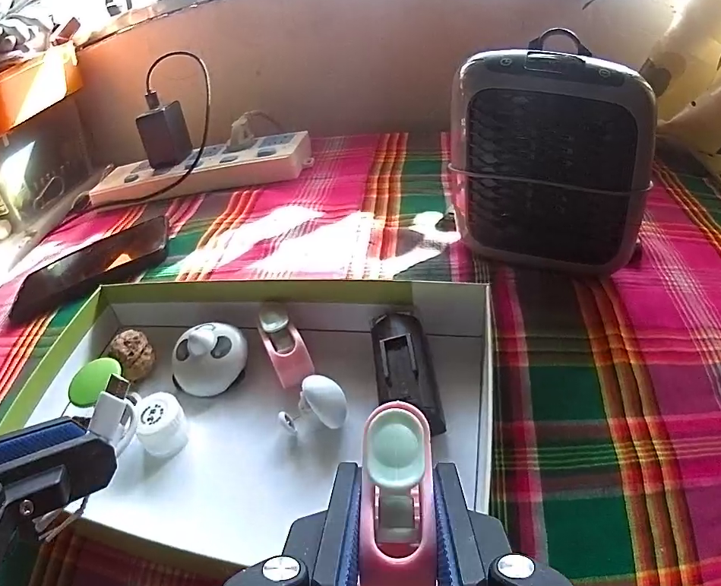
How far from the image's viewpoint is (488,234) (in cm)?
27.4

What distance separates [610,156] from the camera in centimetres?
21.6

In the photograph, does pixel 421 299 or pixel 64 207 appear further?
pixel 64 207

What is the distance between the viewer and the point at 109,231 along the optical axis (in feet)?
1.422

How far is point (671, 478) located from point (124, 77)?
734 millimetres

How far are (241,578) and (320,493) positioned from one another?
0.117 meters

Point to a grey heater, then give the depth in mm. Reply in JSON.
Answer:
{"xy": [554, 163], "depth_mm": 233}

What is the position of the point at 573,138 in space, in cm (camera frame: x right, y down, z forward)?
(11.0, -8.5, 22.1)

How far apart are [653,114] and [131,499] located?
0.327 metres

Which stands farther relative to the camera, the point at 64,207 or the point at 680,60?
the point at 64,207

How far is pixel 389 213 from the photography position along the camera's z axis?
0.365 metres

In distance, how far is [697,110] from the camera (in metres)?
0.359

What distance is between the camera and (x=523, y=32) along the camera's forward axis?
443 mm

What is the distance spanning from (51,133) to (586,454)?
70.8 centimetres

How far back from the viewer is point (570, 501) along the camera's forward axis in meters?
0.163

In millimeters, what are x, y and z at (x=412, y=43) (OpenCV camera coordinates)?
(55, -289, 483)

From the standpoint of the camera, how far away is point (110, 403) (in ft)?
0.460

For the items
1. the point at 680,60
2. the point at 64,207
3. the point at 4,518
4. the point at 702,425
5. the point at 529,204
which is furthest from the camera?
the point at 64,207
